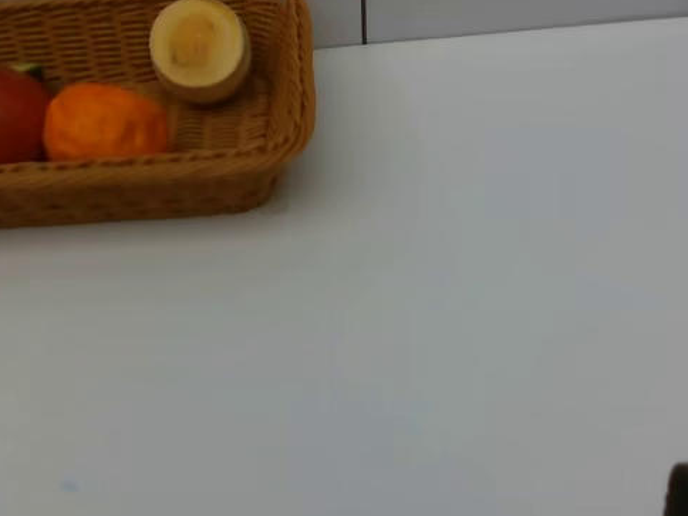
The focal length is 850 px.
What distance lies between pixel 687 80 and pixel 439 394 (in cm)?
31.5

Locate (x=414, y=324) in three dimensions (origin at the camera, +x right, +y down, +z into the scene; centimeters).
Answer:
(3.8, 3.6, 46.8)

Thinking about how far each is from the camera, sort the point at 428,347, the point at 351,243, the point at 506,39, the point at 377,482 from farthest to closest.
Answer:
the point at 506,39 → the point at 351,243 → the point at 428,347 → the point at 377,482

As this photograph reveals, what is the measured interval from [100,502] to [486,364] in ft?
0.672

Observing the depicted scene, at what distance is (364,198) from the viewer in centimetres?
54.1

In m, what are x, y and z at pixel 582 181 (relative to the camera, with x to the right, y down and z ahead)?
(0.146, -0.047, 0.541)

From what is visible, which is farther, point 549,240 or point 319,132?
point 319,132

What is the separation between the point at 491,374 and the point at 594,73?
27.6 cm

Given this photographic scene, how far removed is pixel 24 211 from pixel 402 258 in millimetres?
226

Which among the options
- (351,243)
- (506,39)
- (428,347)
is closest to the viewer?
(428,347)

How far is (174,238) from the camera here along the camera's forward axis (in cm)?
52.3

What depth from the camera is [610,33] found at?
652mm

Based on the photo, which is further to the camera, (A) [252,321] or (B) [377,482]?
(A) [252,321]

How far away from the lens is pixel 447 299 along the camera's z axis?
479mm

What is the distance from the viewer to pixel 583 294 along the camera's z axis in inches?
18.78

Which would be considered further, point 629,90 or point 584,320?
point 629,90

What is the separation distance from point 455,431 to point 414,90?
0.929ft

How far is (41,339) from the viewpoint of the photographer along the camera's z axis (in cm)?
47.2

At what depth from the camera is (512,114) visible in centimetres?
59.2

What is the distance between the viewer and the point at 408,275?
0.493 metres

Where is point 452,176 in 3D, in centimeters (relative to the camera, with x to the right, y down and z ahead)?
(6.9, -5.1, 55.0)

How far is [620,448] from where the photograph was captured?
1.345 feet

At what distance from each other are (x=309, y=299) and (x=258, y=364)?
5.2cm
